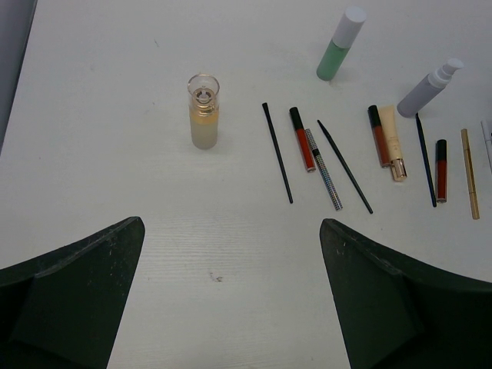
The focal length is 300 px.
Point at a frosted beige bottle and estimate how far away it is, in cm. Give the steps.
Location: (204, 88)
Opposite edges: (189, 111), (218, 111)
Span in pixels = 218 − 189 = 29 px
Physical span ≈ 3.4 cm
Depth = focal length × physical span ÷ span in pixels = 300 × 3.4 ÷ 29 = 35.2 cm
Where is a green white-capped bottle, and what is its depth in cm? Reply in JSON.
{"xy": [354, 17], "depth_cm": 38.5}
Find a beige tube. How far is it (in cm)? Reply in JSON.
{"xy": [387, 111], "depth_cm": 47.0}
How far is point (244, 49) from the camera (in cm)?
49.2
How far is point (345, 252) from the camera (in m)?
0.115
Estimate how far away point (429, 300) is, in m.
0.063
